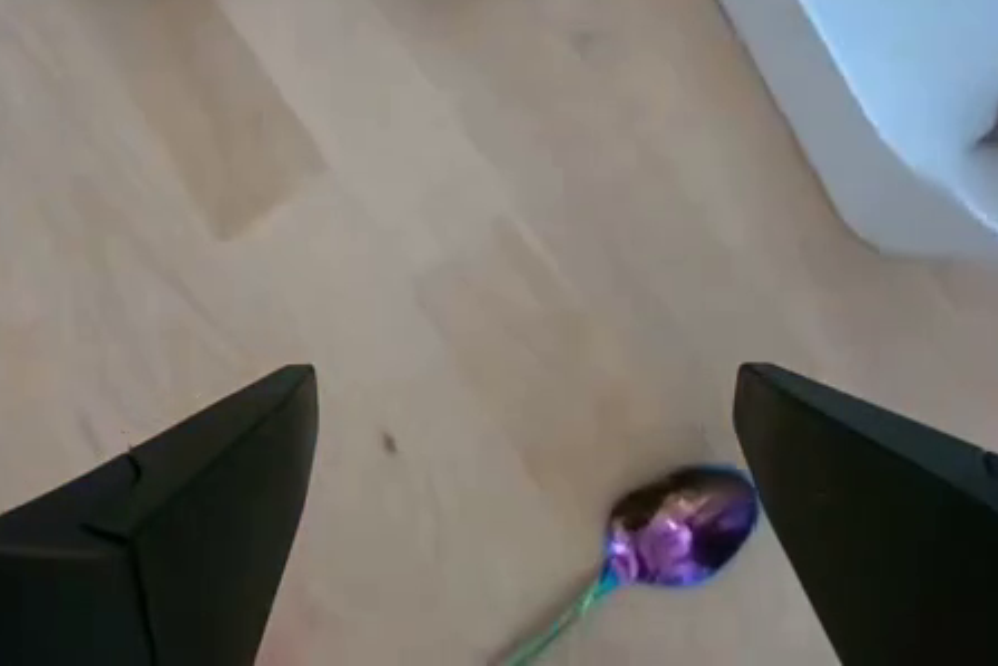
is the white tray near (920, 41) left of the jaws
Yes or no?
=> no
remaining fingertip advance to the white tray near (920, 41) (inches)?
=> 5.7 inches
